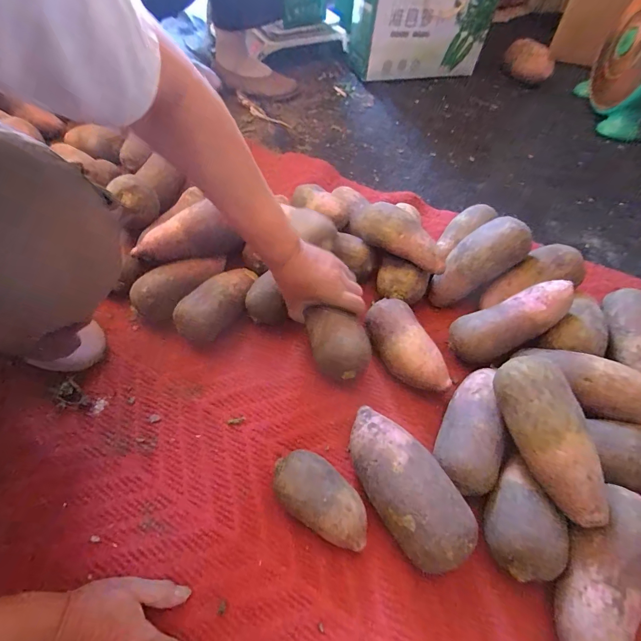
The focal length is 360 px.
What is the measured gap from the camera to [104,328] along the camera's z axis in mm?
540

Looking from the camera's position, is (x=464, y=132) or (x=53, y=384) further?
(x=464, y=132)

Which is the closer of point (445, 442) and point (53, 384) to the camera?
point (445, 442)

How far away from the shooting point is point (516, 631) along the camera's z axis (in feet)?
1.125

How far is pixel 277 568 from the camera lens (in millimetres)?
375

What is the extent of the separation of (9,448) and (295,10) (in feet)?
3.797

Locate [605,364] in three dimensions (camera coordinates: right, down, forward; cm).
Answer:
(32.4, 5.0, 40.8)

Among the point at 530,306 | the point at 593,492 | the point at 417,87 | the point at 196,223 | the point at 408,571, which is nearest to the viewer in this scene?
the point at 593,492

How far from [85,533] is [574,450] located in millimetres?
506

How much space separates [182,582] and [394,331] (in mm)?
363

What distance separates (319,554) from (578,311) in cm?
44.2

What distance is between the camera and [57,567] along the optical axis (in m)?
0.369

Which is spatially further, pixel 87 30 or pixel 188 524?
pixel 188 524

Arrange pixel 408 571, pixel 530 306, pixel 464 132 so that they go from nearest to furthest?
pixel 408 571 → pixel 530 306 → pixel 464 132

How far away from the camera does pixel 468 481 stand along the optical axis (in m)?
0.373

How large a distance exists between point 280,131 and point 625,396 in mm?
822

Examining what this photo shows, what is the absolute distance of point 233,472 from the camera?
428 mm

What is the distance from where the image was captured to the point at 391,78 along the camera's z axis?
3.311ft

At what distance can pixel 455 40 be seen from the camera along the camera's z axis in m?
0.929

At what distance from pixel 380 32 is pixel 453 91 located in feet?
0.829

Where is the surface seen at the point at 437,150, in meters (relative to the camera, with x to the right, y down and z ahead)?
(0.268, -0.391, 0.825)

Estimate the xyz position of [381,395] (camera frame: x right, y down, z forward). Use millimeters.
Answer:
(83, 102, 487)

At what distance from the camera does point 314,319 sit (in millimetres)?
460
